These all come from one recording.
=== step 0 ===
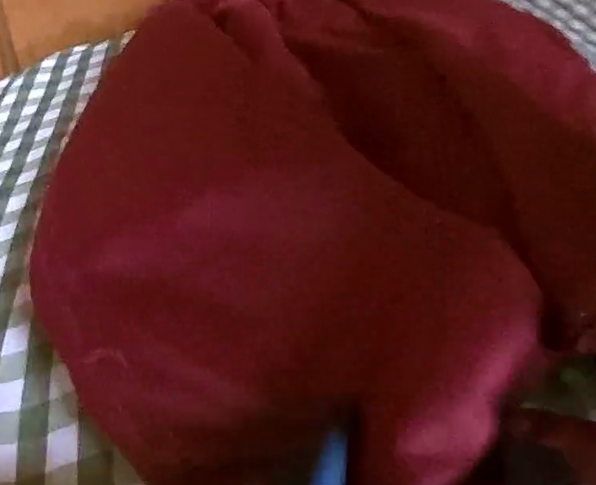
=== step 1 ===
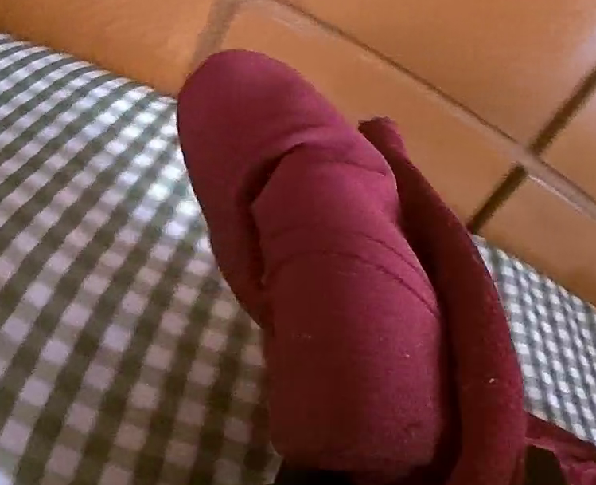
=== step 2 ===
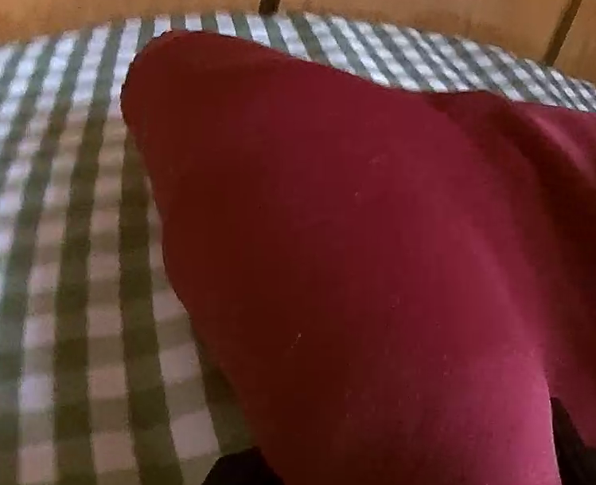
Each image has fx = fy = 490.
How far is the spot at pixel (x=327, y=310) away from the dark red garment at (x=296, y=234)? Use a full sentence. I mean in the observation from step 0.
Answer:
A string stretched from the spot at pixel (x=327, y=310) to the dark red garment at (x=296, y=234) would measure 33mm.
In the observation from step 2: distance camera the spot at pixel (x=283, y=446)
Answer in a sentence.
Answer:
The camera's distance to the spot at pixel (x=283, y=446) comes out to 90mm.
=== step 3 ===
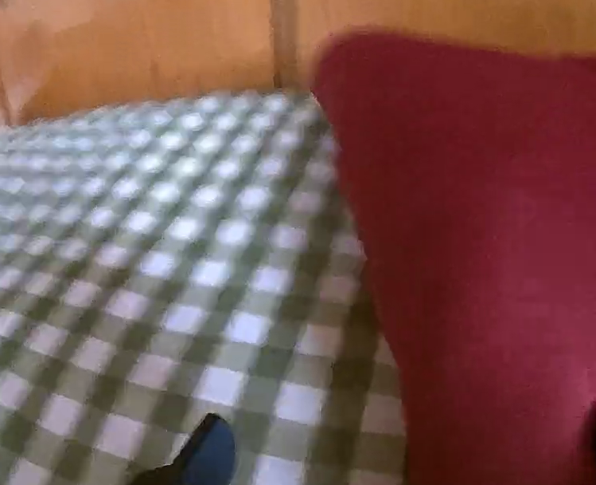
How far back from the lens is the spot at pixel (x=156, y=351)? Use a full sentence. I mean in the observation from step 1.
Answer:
The spot at pixel (x=156, y=351) lies at roughly 305mm from the camera.
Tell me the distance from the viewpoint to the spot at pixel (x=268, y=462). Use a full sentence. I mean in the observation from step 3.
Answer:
Measured from the camera, the spot at pixel (x=268, y=462) is 148mm away.
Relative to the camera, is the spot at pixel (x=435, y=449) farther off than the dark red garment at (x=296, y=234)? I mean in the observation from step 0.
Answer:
No.
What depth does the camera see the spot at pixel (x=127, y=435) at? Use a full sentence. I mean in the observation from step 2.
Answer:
As far as I can tell, the spot at pixel (x=127, y=435) is 156mm from the camera.
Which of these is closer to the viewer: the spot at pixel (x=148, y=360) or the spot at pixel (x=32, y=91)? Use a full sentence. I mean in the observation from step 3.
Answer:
Measured from the camera, the closer of the spot at pixel (x=148, y=360) and the spot at pixel (x=32, y=91) is the spot at pixel (x=148, y=360).
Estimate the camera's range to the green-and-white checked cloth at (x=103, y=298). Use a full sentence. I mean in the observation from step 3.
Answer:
The green-and-white checked cloth at (x=103, y=298) has a depth from the camera of 225mm.
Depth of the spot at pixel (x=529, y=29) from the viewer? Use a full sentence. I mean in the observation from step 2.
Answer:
Relative to the camera, the spot at pixel (x=529, y=29) sits at a depth of 557mm.
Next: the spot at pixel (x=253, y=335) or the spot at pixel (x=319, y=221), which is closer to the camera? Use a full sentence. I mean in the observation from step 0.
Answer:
Of the two, the spot at pixel (x=253, y=335) and the spot at pixel (x=319, y=221), the one nearest the camera is the spot at pixel (x=253, y=335).
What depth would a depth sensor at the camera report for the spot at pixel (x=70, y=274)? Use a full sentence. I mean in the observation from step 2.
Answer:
The range from the camera to the spot at pixel (x=70, y=274) is 206mm.
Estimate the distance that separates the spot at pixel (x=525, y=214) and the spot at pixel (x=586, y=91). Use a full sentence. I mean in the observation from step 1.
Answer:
The straight-line distance between the spot at pixel (x=525, y=214) and the spot at pixel (x=586, y=91) is 184mm.
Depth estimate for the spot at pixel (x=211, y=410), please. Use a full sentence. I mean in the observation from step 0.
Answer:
The distance from the camera to the spot at pixel (x=211, y=410) is 133mm.
